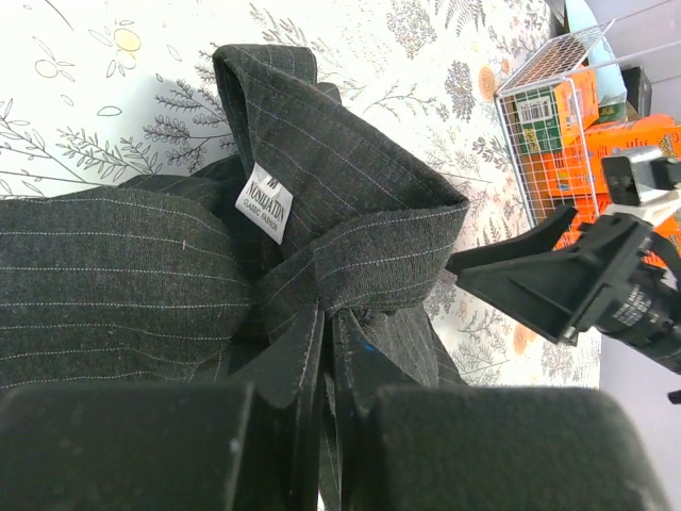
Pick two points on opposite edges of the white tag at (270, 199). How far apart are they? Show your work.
Actual span ≈ 1.9 cm
Edge pixels: (252, 222), (282, 186)
Apparent span = √((282 − 252)² + (222 − 186)²) = 47 px
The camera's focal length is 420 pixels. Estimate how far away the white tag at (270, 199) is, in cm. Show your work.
Distance from the camera = focal length × actual span / apparent span = 420 × 1.9 / 47 = 17.0 cm
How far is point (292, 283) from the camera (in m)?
0.147
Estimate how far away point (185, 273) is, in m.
0.142
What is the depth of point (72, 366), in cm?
14.3
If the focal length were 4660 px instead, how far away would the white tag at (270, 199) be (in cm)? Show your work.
Distance from the camera = focal length × actual span / apparent span = 4660 × 1.9 / 47 = 188.4 cm
